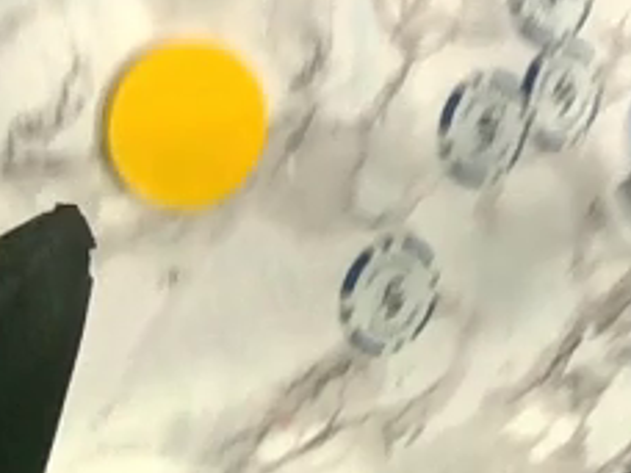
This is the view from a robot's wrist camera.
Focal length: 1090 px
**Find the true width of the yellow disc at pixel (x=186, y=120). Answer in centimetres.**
Somewhere near 5.0 centimetres.

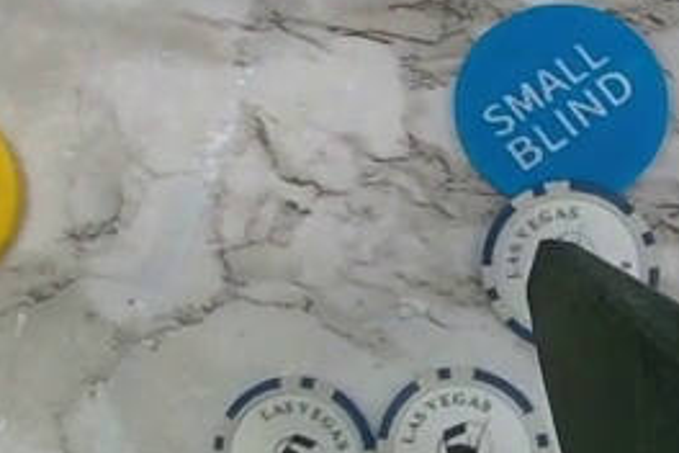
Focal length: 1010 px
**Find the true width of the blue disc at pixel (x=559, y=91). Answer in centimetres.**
Somewhere near 5.0 centimetres.

